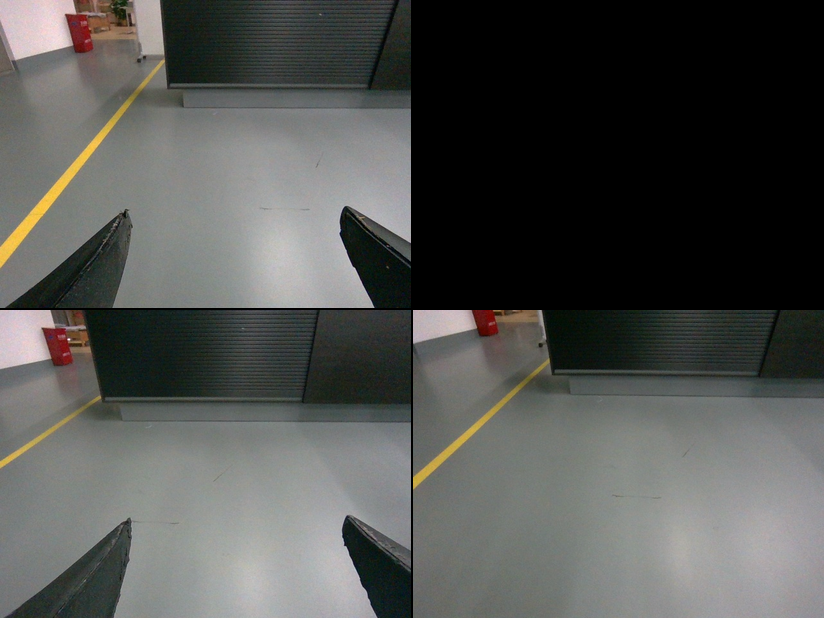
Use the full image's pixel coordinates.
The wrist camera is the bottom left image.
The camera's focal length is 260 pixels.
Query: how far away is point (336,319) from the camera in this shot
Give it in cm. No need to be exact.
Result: 143 cm.
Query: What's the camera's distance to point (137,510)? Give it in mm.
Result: Its depth is about 1030 mm.
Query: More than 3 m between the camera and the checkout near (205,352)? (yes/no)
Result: No.
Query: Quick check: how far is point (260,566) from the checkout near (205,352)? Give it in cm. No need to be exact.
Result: Approximately 129 cm.
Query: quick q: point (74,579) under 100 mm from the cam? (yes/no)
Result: Yes.
